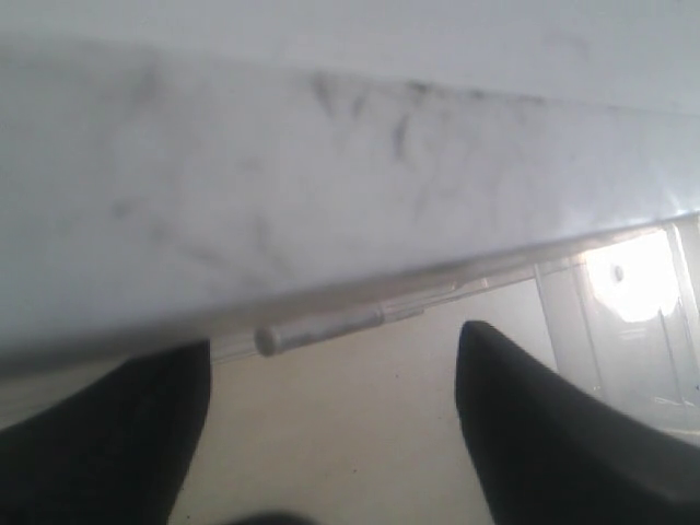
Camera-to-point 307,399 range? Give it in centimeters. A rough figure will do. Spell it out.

Thirty-one centimetres.

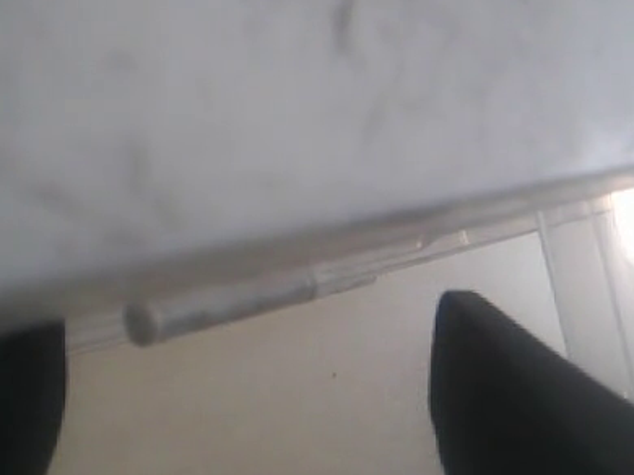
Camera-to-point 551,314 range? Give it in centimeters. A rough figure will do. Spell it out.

Forty-seven centimetres.

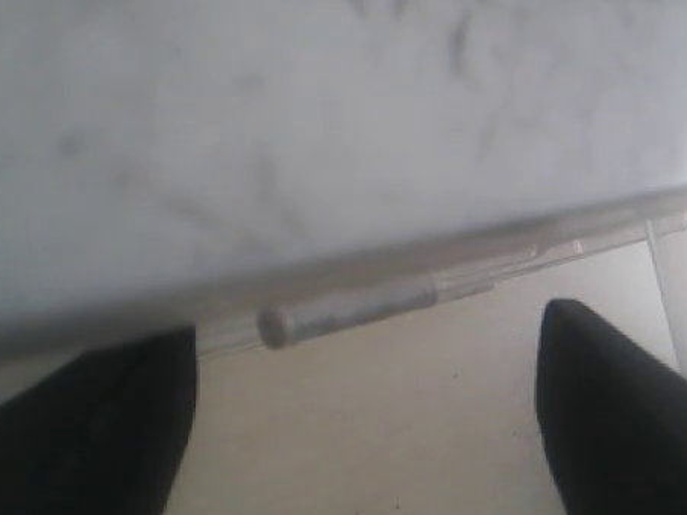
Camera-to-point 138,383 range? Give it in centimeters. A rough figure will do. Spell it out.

Ten centimetres.

